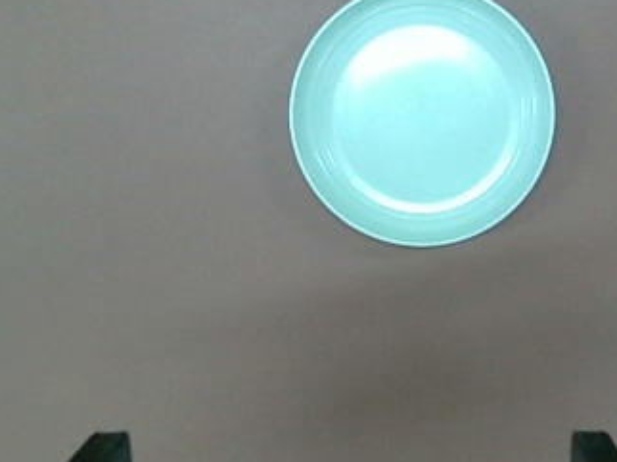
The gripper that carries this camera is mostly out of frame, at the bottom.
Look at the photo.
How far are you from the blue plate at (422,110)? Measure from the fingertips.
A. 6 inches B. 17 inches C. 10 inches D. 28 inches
B
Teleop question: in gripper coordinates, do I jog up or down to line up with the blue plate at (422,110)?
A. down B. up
B
